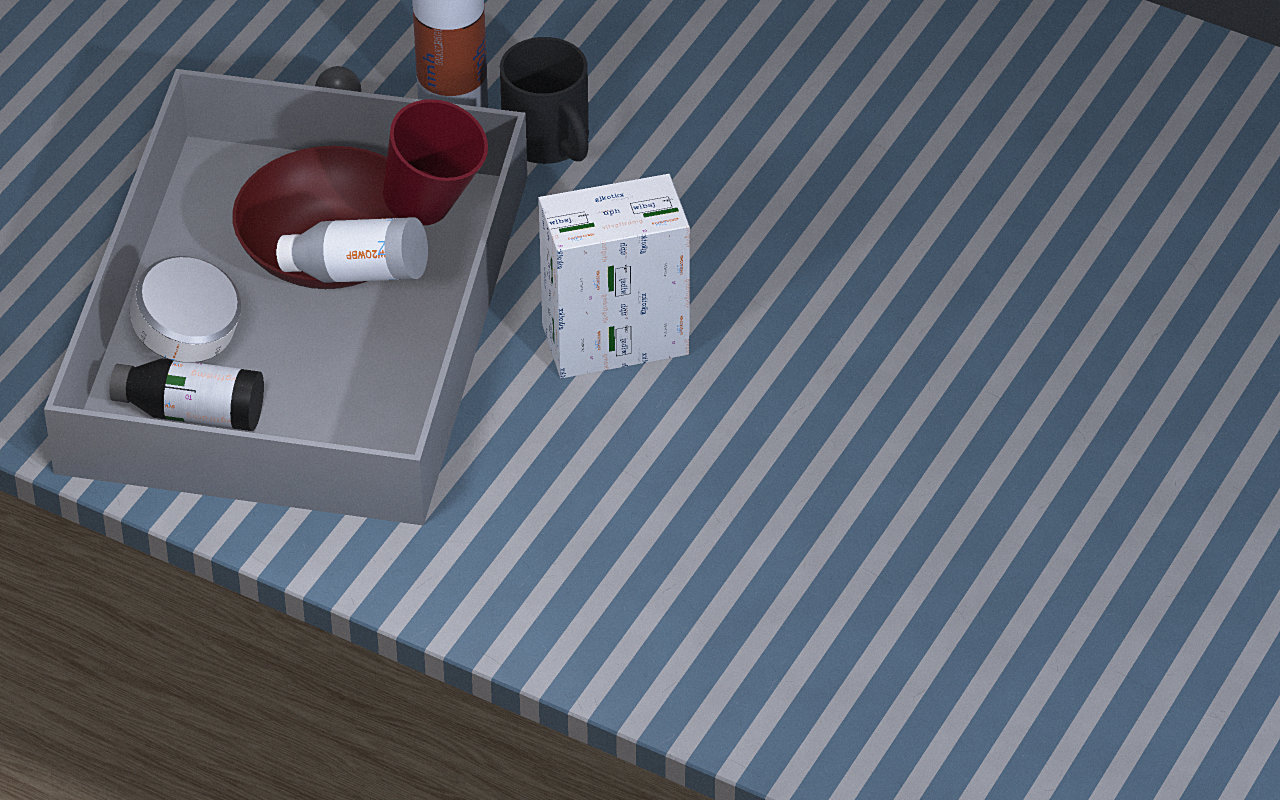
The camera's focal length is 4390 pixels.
### From the viewpoint of this shot, is the bottle located at <357, 250> under 200 centimetres away? Reply YES or NO.
NO

### Compute the depth of the cup located at <431, 159> in camera coordinates. Roughly is fine. Spell it out.
three hundred sixty-one centimetres

### At what distance from the camera does the mug located at <548, 97> appear? Roughly is fine. Spell it out.
three hundred sixty-six centimetres

### Quick one: depth of point <954, 767>? Roughly is fine. Spell it out.
three hundred twenty-seven centimetres

### Depth reading at point <177, 327>? Roughly is fine. Spell it out.
three hundred forty-seven centimetres

### Quick one: depth of point <986, 597>? Roughly is fine. Spell it out.
three hundred thirty-eight centimetres

### Distance between point <954, 767> and the cup located at <431, 159> please
Roughly is fine. Spell it out.
seventy-one centimetres

### how far away is point <1021, 467> from the camera in this shot
Roughly is fine. Spell it out.
three hundred forty-seven centimetres

